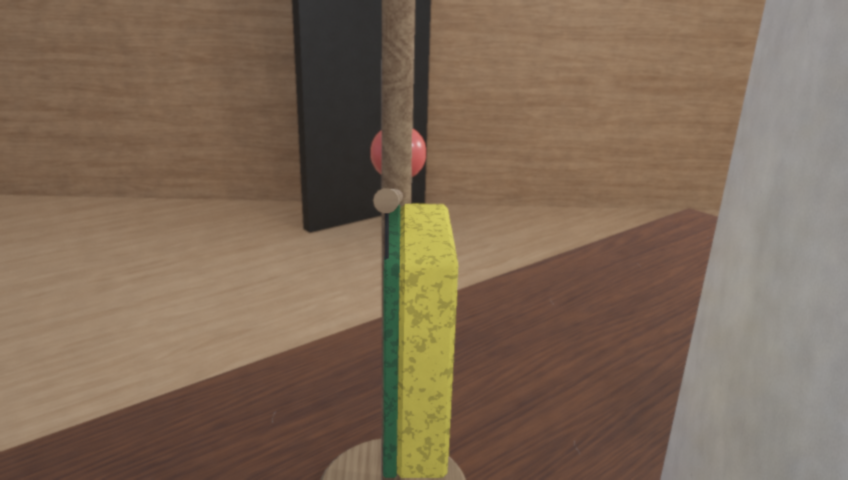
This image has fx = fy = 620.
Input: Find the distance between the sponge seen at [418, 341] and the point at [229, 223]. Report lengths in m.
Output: 2.69 m
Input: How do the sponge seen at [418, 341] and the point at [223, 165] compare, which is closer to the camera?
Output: the sponge seen at [418, 341]
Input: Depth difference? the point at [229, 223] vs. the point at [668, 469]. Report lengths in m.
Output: 2.40 m
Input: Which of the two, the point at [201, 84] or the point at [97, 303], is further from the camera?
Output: the point at [201, 84]
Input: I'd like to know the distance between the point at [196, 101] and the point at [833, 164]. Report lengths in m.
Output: 3.02 m
